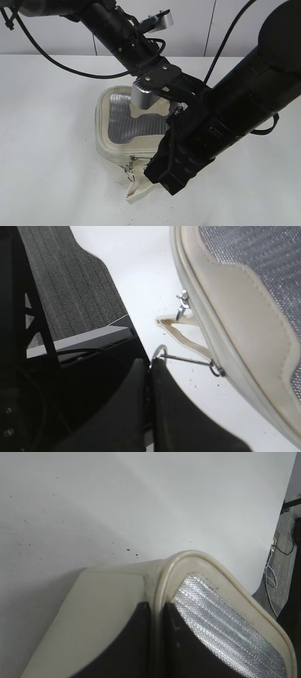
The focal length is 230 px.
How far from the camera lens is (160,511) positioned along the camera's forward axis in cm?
32.1

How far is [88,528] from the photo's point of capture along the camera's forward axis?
26.6 cm

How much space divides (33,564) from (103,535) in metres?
0.081

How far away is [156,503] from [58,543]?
0.142 meters

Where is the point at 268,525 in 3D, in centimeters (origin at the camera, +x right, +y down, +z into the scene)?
(22.4, -6.0, 44.4)

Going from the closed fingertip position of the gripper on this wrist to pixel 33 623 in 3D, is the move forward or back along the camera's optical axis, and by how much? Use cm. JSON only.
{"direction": "forward", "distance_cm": 10.6}

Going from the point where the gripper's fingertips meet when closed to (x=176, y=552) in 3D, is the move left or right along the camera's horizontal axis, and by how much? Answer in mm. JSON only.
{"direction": "right", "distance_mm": 35}

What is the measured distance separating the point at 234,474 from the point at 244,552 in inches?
5.55

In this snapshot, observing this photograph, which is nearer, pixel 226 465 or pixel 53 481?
pixel 53 481

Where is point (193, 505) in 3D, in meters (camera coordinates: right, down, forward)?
(0.066, -0.078, 0.353)

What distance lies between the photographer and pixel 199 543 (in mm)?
348

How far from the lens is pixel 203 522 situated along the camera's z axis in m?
0.360

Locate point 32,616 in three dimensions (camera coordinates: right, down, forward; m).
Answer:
(-0.115, 0.057, 0.226)

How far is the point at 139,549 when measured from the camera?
29.6cm

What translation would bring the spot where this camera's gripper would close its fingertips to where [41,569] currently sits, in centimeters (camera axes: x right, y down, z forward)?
(-11.3, -2.0, 11.5)

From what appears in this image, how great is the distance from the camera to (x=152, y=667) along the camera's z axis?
100 millimetres

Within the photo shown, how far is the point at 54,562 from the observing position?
0.243 meters

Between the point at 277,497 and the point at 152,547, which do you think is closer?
the point at 152,547

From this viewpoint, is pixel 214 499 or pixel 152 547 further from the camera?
pixel 214 499

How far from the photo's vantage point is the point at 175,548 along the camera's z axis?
12.81 inches

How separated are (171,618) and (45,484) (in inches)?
8.65

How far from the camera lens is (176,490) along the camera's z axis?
0.341 metres

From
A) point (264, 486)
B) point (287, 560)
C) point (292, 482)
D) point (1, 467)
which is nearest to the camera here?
point (1, 467)

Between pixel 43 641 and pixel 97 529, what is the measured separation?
12.9cm

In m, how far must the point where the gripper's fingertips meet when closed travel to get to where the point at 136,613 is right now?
0.021

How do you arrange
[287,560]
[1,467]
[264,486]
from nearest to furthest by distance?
[1,467]
[264,486]
[287,560]

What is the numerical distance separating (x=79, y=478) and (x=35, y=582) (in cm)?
12.6
